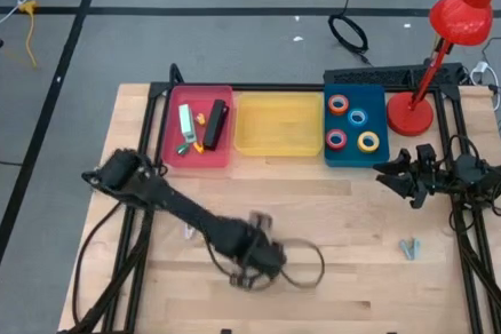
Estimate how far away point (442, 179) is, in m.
0.853
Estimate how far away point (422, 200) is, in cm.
79.7
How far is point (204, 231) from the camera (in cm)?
69.6
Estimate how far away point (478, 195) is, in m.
0.841
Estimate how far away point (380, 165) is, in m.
0.893
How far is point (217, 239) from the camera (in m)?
0.703
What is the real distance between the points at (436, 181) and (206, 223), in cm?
52.6
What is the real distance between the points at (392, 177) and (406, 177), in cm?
3.1
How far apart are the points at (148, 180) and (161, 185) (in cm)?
2.6
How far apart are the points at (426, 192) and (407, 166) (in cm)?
12.3
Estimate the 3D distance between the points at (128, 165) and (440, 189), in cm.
68.1
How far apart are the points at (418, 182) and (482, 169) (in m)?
0.139
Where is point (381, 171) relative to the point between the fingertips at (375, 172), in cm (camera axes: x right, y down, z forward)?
1.9, -0.1, 2.3
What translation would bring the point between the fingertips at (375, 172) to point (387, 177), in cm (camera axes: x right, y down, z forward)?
2.0, 1.1, -3.0
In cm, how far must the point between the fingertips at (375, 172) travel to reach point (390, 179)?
4.4
